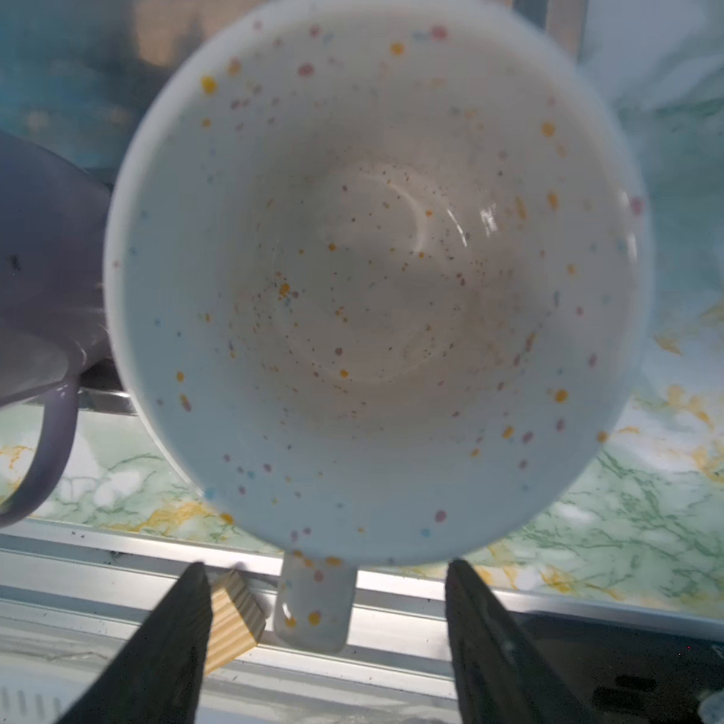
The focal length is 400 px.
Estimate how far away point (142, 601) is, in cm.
20.2
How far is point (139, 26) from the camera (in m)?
0.156
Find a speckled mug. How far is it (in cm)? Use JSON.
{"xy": [380, 247], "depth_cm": 14.7}
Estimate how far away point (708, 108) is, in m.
0.136
